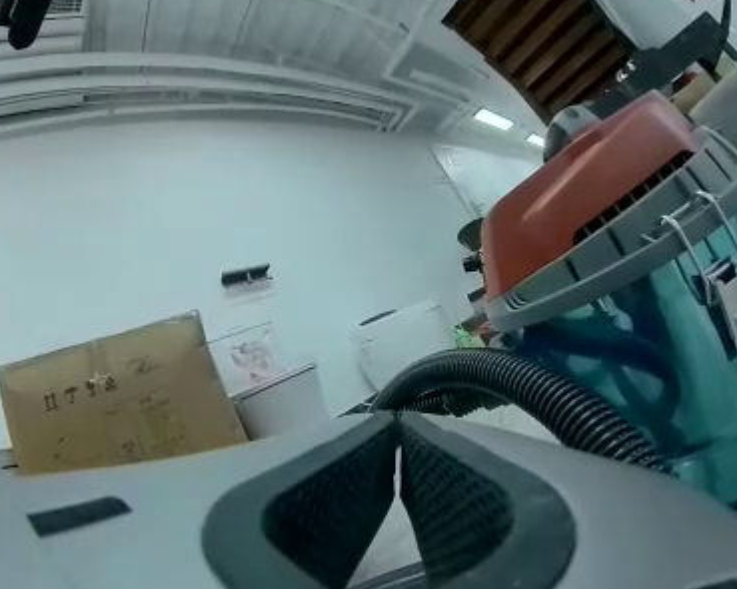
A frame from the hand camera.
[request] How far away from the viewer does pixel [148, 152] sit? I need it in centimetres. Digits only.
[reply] 173.0
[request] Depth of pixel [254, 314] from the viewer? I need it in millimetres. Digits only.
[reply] 1727
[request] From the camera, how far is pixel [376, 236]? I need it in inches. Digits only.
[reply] 97.3
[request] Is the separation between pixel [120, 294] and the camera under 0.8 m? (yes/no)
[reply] no
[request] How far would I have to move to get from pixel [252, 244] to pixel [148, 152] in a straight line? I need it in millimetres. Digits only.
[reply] 1018
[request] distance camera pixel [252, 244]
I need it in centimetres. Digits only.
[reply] 189.1
